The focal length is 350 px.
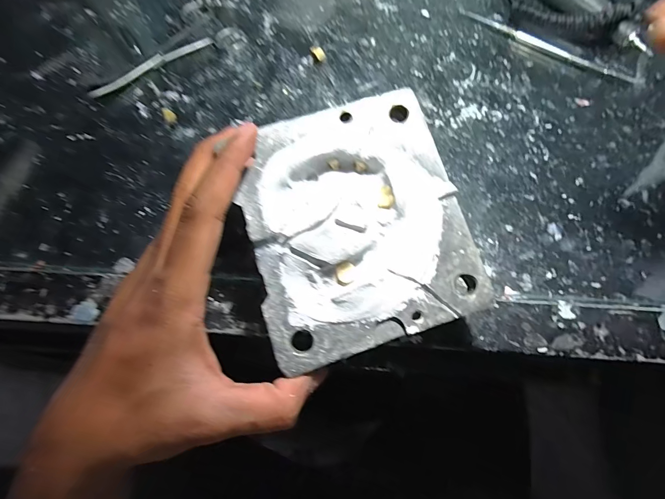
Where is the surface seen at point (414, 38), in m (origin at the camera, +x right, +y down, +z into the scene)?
(0.073, -0.190, 0.316)

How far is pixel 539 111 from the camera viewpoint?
0.28 m

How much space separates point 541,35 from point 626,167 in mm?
143

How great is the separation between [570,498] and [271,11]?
1.22m

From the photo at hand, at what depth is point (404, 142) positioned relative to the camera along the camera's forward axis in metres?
0.20

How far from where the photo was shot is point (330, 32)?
320 mm

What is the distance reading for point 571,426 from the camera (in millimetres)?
949

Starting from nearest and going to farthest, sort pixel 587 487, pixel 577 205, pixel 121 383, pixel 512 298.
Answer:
1. pixel 121 383
2. pixel 512 298
3. pixel 577 205
4. pixel 587 487

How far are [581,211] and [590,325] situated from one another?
8.1 centimetres

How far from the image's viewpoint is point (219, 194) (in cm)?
16.5

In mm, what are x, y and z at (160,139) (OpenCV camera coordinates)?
(-132, -85, 269)

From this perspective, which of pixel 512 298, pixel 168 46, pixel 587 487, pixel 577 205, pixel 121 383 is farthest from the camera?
pixel 587 487

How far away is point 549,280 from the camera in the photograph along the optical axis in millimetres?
224

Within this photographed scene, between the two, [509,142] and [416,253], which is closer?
[416,253]

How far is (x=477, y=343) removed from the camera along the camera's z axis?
0.21 m

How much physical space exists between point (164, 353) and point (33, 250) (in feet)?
0.50

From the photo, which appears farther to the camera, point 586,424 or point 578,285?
point 586,424

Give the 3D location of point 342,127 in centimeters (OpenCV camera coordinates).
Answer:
(0.5, -6.7, 19.4)

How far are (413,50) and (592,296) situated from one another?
0.792 feet

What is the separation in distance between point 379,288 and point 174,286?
9.7 cm

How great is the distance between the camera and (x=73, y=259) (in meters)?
0.23

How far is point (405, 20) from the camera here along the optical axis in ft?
1.07
